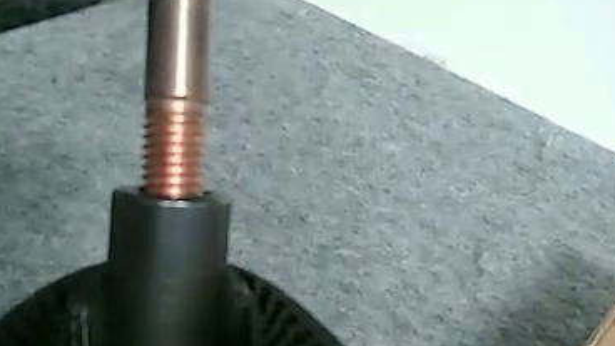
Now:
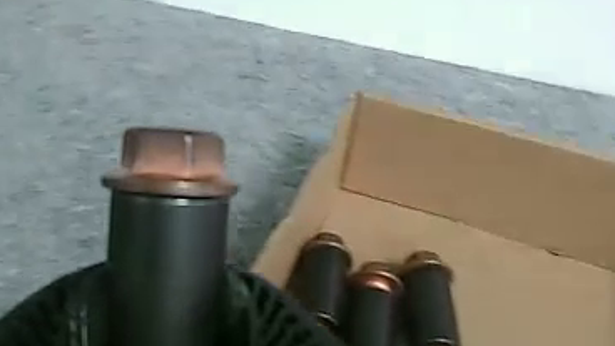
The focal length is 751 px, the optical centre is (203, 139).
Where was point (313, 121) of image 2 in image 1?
[590, 237]
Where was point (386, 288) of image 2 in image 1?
out of view
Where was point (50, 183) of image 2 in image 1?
[319, 217]
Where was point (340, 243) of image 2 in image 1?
out of view
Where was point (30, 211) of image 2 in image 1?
[297, 239]
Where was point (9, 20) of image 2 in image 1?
[297, 45]
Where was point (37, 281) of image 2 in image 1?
hidden
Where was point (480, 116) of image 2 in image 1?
out of view
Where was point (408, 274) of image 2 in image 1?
out of view
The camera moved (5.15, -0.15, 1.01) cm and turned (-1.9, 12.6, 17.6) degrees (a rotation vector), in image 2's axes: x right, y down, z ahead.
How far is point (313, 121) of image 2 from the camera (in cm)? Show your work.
In image 1: (590, 237)
Lens distortion: small
Without the rotation = (590, 237) rotated by (1.9, -12.6, -17.6) degrees = (408, 118)
Shift in x = 408 - 313 = 95 px
Pixels from centre = 408 - 203 = 205 px
Depth = (focal length * move right - pixels from centre * move ahead) / shift = (751 * 5.15 - 205 * 1.01) / 95 = (3867.65 - 207.05) / 95 = 3660.6 / 95 = 38.5 cm
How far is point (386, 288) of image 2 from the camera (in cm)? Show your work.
In image 1: out of view, so can't triangulate
Depth by eye: about 26.9 cm
